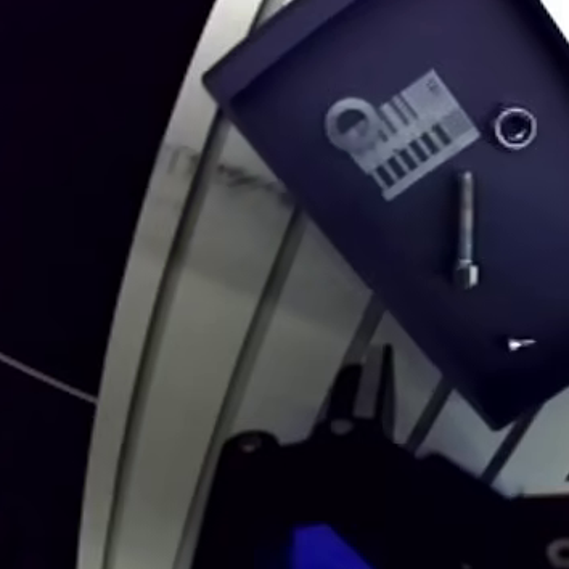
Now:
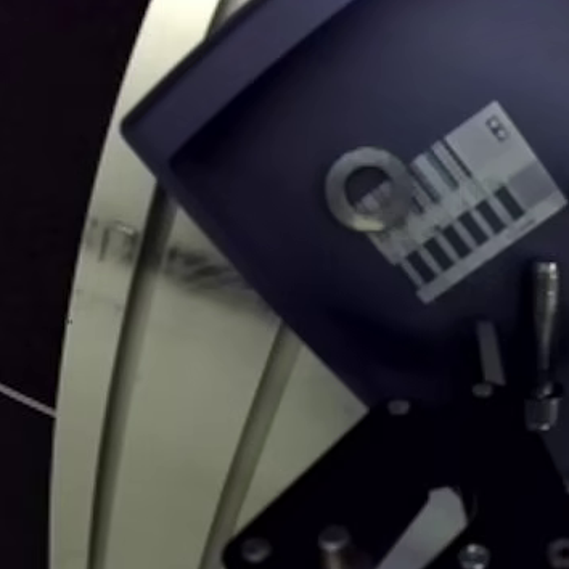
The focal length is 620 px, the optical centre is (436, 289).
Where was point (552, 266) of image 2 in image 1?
[468, 174]
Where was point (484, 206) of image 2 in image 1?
[425, 136]
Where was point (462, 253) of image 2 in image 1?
[411, 167]
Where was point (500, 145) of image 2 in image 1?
[435, 97]
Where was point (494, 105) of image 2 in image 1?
[432, 72]
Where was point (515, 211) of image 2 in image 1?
[445, 140]
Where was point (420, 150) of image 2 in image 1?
[385, 100]
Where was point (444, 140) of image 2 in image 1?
[400, 94]
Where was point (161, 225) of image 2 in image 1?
[214, 149]
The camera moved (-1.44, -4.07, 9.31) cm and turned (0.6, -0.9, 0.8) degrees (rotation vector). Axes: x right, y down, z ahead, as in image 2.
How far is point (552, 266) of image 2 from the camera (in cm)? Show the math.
Match in image 1: (468, 174)
Lens distortion: small
Without the rotation = (468, 174) rotated by (-0.6, 0.9, -0.8) degrees = (476, 180)
Disparity in y = 180 - 266 = -86 px
Pixels from centre = 180 - 289 = -109 px
Depth = (focal length * move down - pixels from centre * move ahead) / disparity = (620 * (-4.07) - (-109) * 9.31) / (-86) = (-2523.4 - (-1014.79)) / (-86) = -1508.61 / (-86) = 17.5 cm
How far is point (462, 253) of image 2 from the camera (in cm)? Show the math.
Match in image 1: (411, 167)
Lens distortion: small
Without the rotation = (411, 167) rotated by (-0.6, 0.9, -0.8) degrees = (419, 174)
Disparity in y = 174 - 253 = -79 px
Pixels from centre = 174 - 289 = -115 px
Depth = (focal length * move down - pixels from centre * move ahead) / disparity = (620 * (-4.07) - (-115) * 9.31) / (-79) = (-2523.4 - (-1070.65)) / (-79) = -1452.75 / (-79) = 18.4 cm
